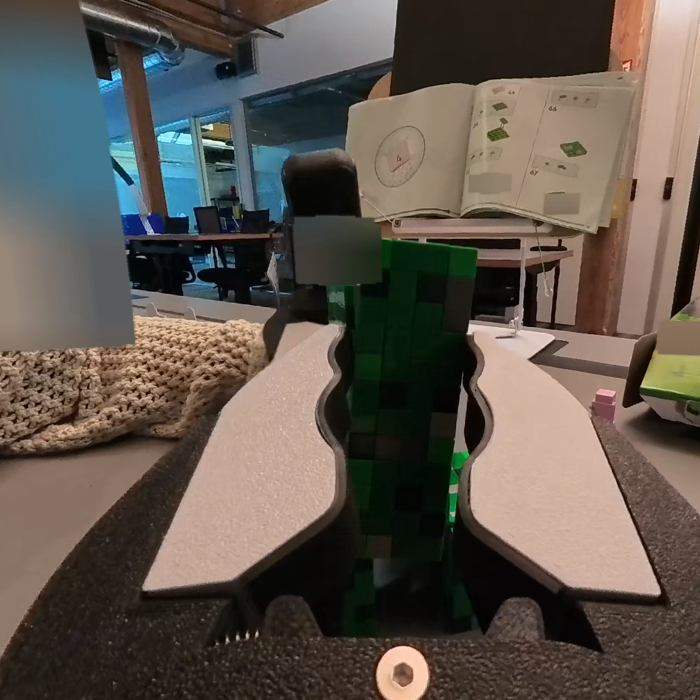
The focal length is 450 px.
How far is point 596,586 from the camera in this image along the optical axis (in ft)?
0.186

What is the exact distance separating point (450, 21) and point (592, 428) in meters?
0.701

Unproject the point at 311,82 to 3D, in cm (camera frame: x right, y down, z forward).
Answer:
(-35.5, -289.5, 509.0)

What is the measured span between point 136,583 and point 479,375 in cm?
7.5

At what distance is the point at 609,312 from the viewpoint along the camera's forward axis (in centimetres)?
237.1

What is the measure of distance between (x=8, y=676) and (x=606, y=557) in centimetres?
7.8

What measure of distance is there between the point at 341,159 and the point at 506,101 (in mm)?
400

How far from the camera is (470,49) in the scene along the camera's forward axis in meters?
0.592

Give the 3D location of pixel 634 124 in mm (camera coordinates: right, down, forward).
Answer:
(1726, -1346, 2527)

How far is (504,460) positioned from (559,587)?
0.025 meters

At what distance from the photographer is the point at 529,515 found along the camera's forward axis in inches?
2.67

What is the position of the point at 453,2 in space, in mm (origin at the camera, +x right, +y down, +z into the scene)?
(145, -464, 605)

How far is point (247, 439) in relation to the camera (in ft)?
0.293

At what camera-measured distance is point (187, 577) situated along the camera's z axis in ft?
0.214

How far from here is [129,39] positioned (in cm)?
475.9

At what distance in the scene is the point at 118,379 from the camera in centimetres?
39.3

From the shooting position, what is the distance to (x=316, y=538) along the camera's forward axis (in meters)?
0.069

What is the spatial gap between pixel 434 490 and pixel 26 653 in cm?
10.2
